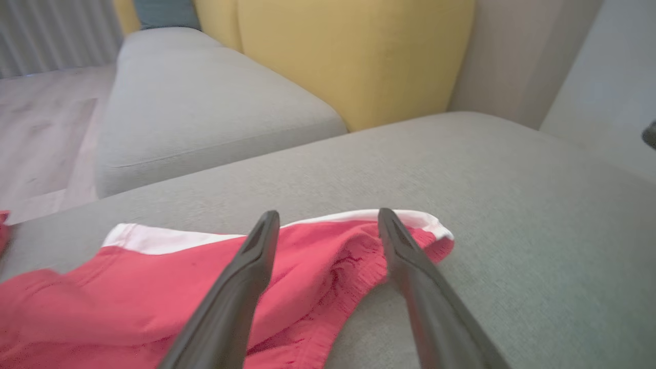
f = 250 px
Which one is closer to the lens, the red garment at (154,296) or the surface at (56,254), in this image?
the red garment at (154,296)
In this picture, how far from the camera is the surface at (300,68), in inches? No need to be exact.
33 in
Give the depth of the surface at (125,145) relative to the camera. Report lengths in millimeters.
469 mm
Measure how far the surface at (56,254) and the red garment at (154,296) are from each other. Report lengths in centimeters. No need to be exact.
17 cm
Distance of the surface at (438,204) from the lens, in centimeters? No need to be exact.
29 cm
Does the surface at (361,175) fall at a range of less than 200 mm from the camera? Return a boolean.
false
